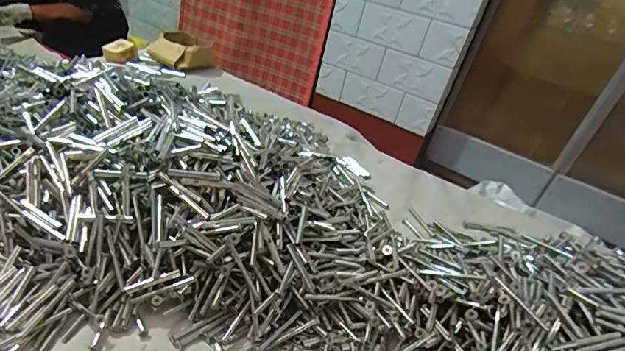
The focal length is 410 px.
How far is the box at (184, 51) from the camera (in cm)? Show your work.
Edges: (146, 50), (213, 50)
Actual span ~ 17.9 cm
Span in the image = 213 - 146 = 67 px
Depth = focal length * actual span / span in the image = 410 * 17.9 / 67 = 109.5 cm
